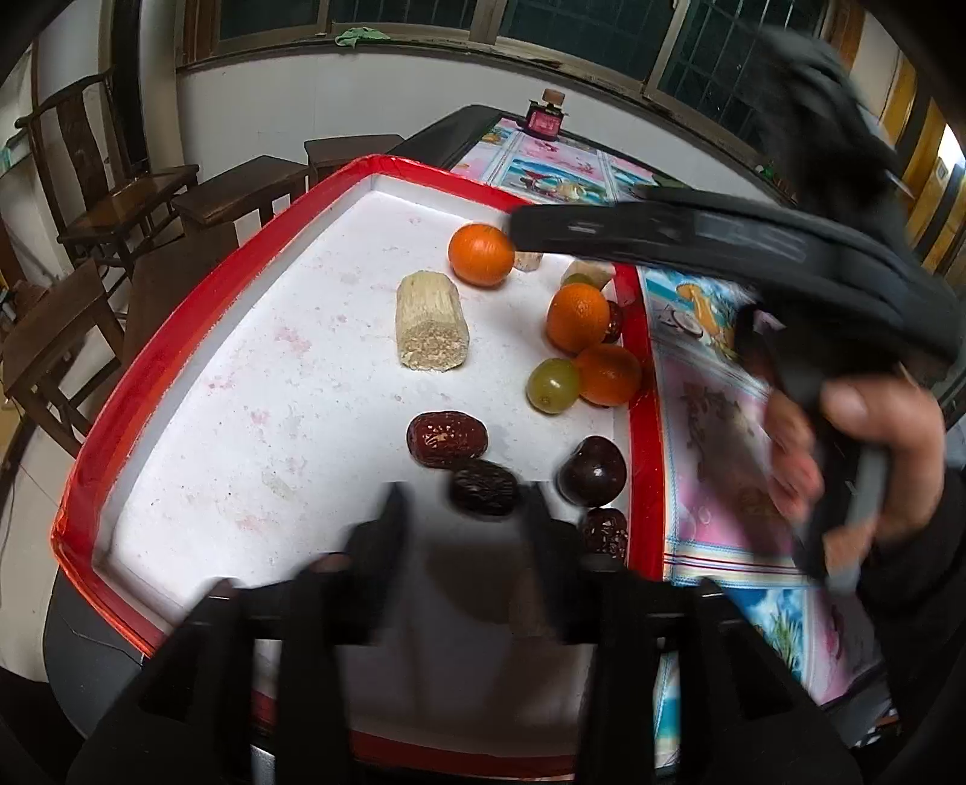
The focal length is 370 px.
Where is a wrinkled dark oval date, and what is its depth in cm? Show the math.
Pixel: (441, 439)
Endpoints: (407, 442), (487, 435)
Span in pixels = √((487 − 407)² + (442 − 435)²) = 80 px
Actual span ≈ 3.0 cm
Distance from the camera = focal length × actual span / span in pixels = 370 × 3.0 / 80 = 13.9 cm
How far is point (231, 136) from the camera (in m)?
1.120
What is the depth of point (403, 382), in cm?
15.9
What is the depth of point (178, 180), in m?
0.790
